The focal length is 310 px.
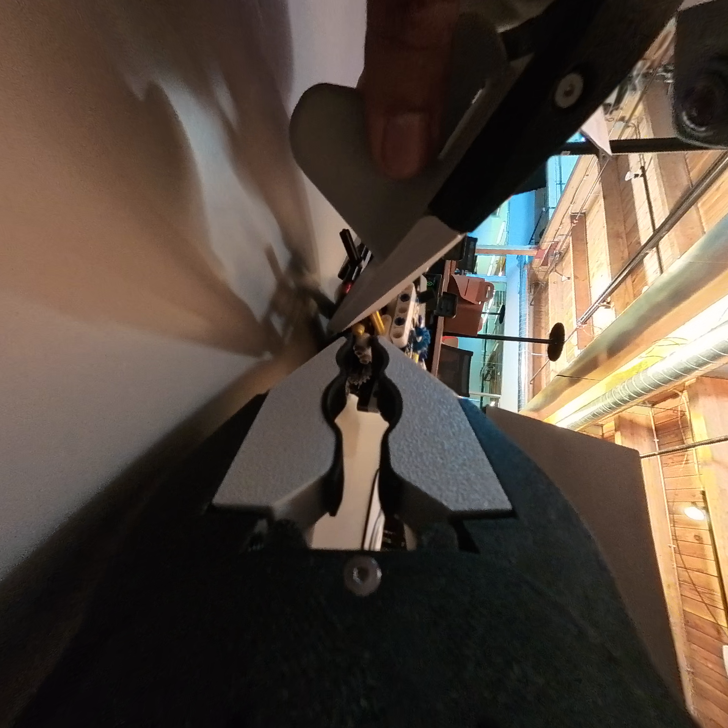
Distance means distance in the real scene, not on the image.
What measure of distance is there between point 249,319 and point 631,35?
117 millimetres

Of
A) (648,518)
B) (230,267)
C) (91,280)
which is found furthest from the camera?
(648,518)

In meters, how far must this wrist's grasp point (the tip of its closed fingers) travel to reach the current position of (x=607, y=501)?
0.520

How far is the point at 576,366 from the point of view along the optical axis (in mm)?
4110

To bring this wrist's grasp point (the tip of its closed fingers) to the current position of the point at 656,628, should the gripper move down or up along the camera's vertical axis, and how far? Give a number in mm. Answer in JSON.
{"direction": "down", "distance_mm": 359}

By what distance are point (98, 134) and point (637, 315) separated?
12.874ft

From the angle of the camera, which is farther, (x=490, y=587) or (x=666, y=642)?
(x=666, y=642)

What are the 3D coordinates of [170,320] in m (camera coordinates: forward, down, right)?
(0.080, -0.011, -0.051)

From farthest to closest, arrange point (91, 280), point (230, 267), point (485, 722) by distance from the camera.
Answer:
point (230, 267) → point (91, 280) → point (485, 722)

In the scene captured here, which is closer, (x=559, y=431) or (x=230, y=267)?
(x=230, y=267)

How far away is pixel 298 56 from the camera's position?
0.401ft

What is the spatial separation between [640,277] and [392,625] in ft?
18.975

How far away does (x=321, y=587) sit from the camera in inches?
1.90

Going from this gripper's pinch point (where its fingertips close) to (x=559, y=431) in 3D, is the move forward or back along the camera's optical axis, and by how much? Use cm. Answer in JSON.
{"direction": "forward", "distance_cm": 32.4}

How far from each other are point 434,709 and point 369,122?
11.6 centimetres

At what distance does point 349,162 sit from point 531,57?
0.158ft

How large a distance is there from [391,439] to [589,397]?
545.5 cm

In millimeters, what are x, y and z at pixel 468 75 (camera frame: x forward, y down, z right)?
(77, -73, 26)

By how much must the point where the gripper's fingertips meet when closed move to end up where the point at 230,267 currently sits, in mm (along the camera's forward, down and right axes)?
(-53, -17, -44)

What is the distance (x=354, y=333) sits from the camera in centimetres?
13.8

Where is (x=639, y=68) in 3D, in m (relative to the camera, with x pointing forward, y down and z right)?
(4.383, -4.241, 3.958)

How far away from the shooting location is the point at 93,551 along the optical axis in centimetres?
6.8

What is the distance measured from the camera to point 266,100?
4.19 inches

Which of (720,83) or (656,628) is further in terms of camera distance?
(656,628)

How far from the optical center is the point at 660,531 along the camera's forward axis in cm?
343.4

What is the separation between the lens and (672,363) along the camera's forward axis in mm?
2621

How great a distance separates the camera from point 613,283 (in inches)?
169.00
